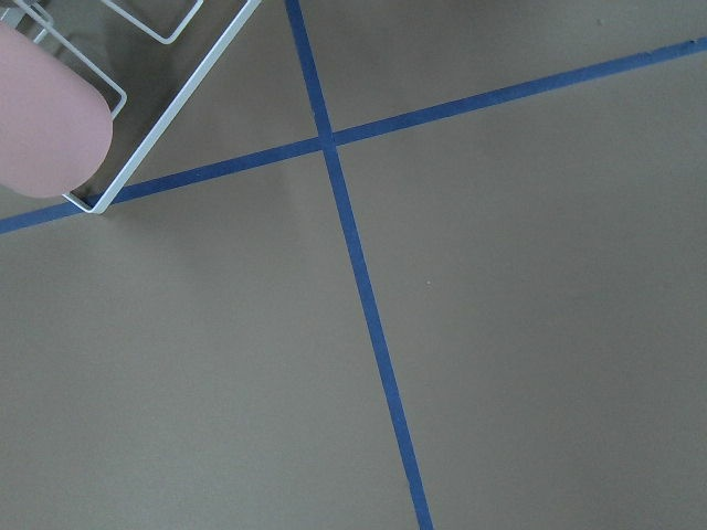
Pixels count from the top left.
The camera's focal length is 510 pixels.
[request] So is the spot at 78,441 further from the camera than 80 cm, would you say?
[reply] no
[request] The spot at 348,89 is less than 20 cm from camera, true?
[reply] no
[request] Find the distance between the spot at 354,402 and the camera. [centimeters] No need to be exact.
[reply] Somewhere near 37 cm.
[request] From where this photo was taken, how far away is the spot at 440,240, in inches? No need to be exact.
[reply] It's about 14 in away.
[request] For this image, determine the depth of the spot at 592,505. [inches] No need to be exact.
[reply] Maybe 15 in.
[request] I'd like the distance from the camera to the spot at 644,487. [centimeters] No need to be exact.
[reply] About 37 cm from the camera.
